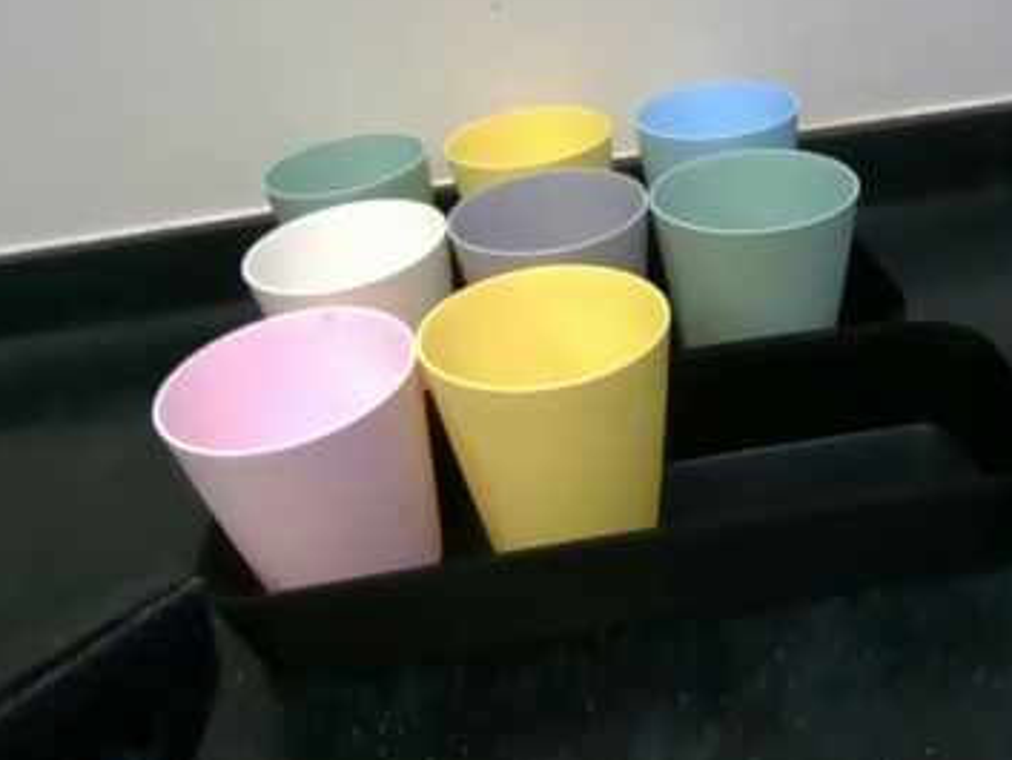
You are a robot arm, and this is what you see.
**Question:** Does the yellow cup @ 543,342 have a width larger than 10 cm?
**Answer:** Nope

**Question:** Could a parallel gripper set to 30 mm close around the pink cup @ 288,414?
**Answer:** Nope

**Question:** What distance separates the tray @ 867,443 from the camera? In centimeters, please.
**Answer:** Roughly 35.7 cm

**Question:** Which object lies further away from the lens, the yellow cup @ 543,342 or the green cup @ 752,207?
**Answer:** The green cup

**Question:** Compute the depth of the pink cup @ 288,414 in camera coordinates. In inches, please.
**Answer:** Roughly 12.2 in

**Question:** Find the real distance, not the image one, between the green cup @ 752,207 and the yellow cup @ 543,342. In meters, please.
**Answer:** Roughly 0.139 m

